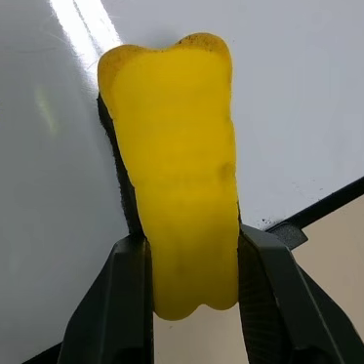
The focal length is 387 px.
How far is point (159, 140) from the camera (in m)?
0.089
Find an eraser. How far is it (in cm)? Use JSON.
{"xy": [176, 198], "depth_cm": 8.9}
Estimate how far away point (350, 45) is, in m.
0.121
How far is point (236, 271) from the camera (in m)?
0.091
